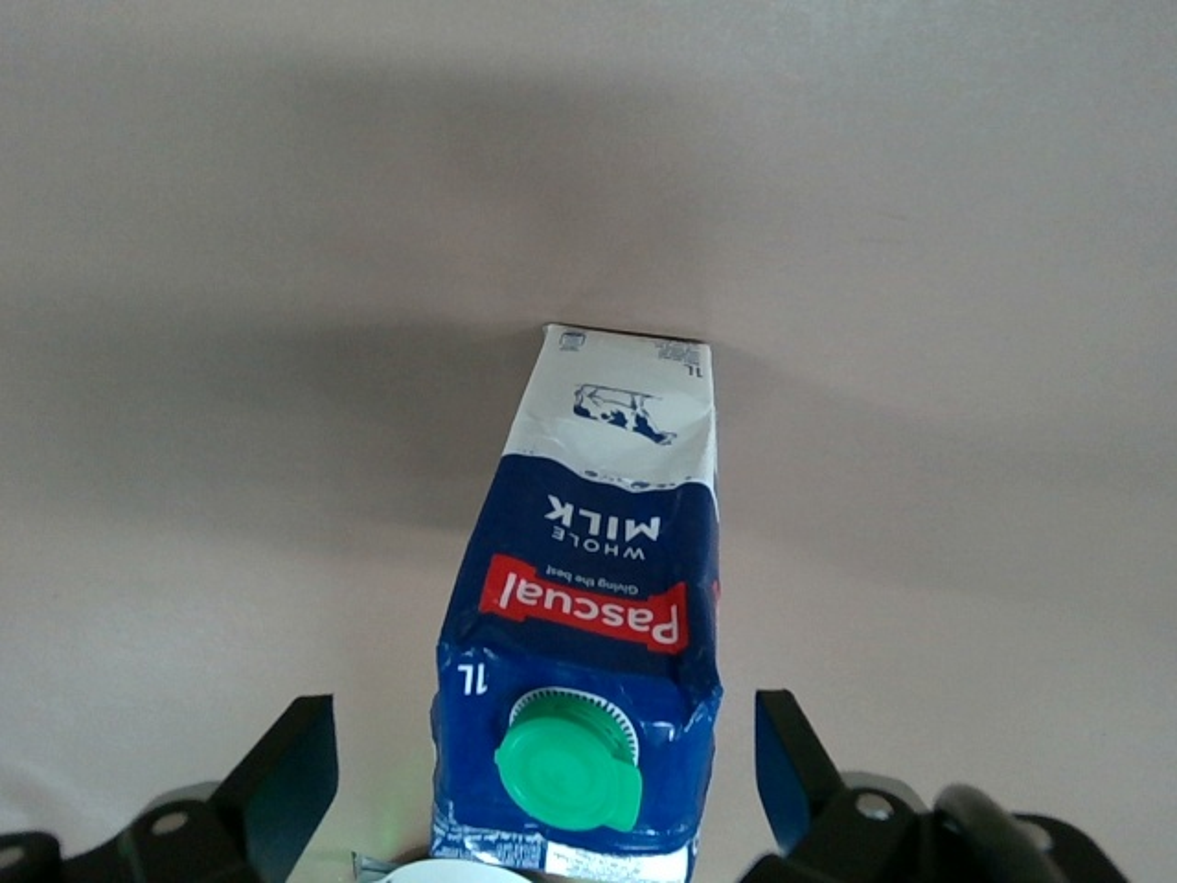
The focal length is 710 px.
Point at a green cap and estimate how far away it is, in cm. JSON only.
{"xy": [565, 755], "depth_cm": 15.7}
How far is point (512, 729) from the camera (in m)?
0.16
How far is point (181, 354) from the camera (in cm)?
34.3
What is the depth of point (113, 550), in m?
0.41
